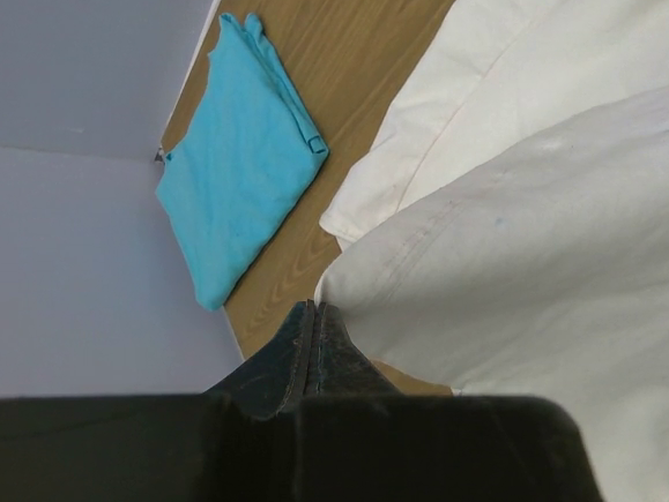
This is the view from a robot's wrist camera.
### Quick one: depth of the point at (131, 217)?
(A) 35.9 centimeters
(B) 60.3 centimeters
B

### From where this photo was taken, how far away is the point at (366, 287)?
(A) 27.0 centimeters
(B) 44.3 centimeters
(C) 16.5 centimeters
C

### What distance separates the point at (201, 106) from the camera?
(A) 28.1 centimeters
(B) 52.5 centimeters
B

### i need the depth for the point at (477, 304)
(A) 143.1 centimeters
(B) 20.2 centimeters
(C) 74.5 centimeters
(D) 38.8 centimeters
B

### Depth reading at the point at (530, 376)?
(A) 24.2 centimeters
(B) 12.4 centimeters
A

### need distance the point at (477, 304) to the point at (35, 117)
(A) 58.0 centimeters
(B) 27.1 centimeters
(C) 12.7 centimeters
A

